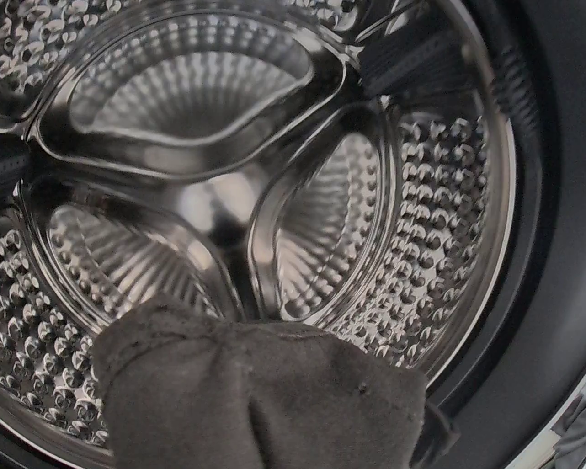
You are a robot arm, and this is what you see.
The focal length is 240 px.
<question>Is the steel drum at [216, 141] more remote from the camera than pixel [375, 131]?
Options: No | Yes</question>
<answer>No</answer>
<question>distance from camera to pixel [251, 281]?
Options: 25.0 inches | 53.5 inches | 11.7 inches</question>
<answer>11.7 inches</answer>
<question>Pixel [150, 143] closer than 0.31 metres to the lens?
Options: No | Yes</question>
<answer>Yes</answer>
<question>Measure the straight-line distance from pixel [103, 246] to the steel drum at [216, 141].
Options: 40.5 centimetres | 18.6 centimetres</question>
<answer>18.6 centimetres</answer>
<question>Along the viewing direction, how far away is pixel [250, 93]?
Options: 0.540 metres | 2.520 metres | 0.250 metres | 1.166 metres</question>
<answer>0.250 metres</answer>
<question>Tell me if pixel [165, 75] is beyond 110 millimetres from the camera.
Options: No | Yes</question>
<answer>Yes</answer>
